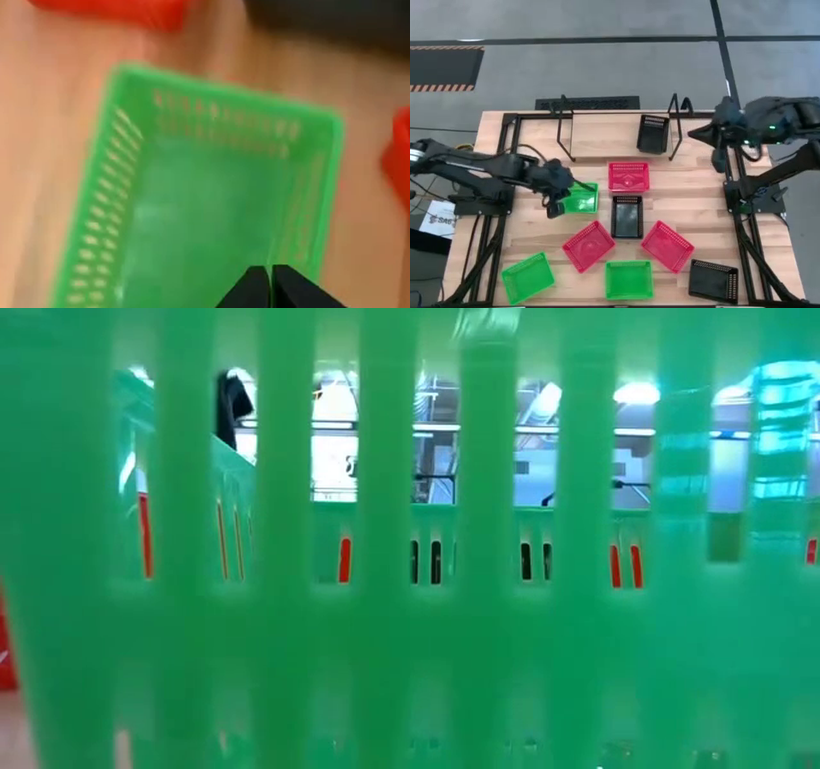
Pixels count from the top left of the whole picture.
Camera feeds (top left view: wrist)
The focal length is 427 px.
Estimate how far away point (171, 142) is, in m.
0.252
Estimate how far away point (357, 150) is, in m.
0.261
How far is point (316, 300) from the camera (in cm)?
8.4
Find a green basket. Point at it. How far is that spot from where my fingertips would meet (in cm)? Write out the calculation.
Where the fingertips would meet: pixel (268, 285), depth ≈ 11.0 cm
Green basket: pixel (197, 220), depth ≈ 24.8 cm
Forward = object depth - fingertip depth = 24.8 - 11.0 = 13.8 cm
Right of the fingertips ≈ -2.8 cm
Down from the fingertips ≈ -1.3 cm
Total distance = √(forward² + right² + down²) = √(13.8² + (-2.8)² + (-1.3)²) = 14.1 cm
